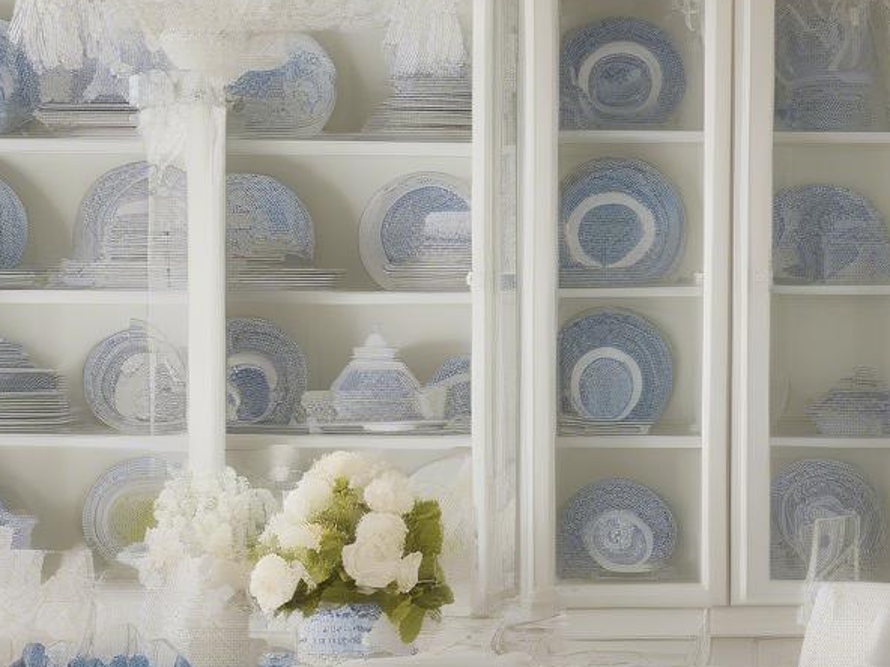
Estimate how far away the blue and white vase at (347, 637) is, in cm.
269.9
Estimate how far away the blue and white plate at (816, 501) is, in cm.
352.5
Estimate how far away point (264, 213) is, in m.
3.59
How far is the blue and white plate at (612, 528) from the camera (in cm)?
354.7
